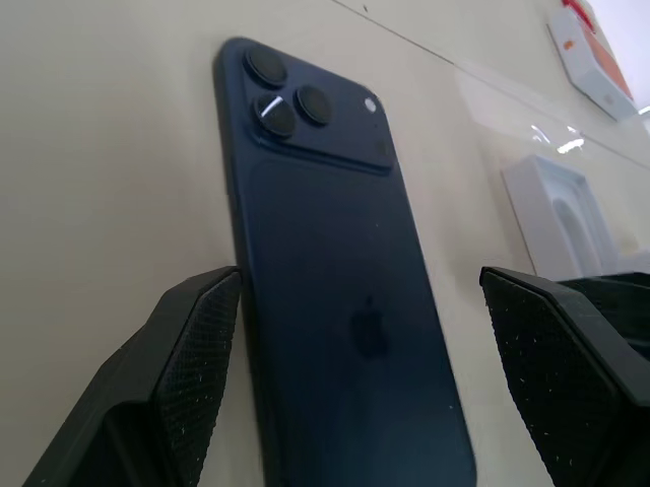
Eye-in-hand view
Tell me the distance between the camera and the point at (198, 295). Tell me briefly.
Estimated at 7.6 cm.
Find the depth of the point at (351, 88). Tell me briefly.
It's roughly 16.7 cm from the lens.
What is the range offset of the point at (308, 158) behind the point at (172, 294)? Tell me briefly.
The point at (308, 158) is farther by 5.6 cm.
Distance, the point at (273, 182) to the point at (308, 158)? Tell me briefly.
Somewhere around 1.9 cm.
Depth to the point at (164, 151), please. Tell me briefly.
The camera is 11.3 cm from the point at (164, 151).
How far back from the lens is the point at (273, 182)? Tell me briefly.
About 12.2 cm from the camera.
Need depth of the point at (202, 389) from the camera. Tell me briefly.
7.2 cm.
